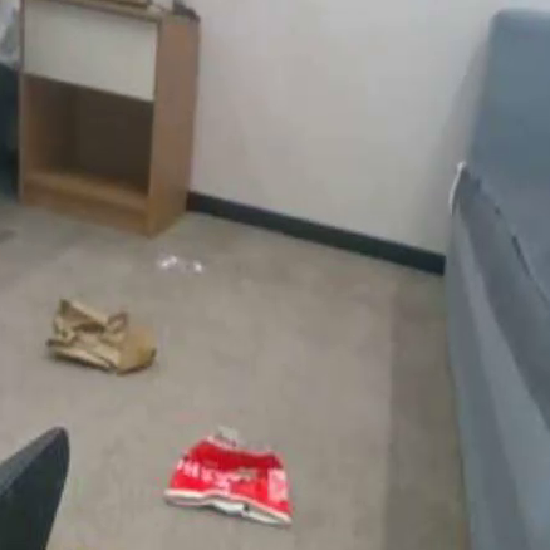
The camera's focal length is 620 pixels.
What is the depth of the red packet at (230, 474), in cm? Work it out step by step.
True size: about 15.4 cm
Edges: (178, 463), (288, 487)
Size in pixels = sqrt((288 - 178)^2 + (487 - 463)^2) = 113 px
Depth = focal length * true size / size in pixels = 620 * 15.4 / 113 = 84.5 cm
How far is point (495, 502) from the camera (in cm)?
63.5
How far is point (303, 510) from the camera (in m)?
0.856
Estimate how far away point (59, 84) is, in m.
1.818
